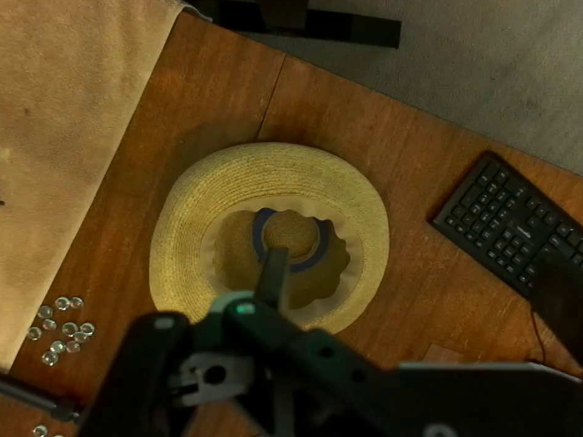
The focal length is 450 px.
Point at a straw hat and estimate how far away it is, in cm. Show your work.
Pixel: (269, 195)
Opposite edges: (156, 226), (388, 243)
Apparent size = √((388 − 156)² + (243 − 226)²) = 233 px
Actual size ≈ 30.1 cm
Distance from the camera = focal length × actual size / apparent size = 450 × 30.1 / 233 = 58.1 cm
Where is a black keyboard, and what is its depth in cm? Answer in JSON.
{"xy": [497, 218], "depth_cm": 66.6}
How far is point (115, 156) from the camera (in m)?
0.630
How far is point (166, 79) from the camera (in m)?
0.611
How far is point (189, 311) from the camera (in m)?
0.604
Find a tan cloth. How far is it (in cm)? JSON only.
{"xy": [38, 74], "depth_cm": 59.7}
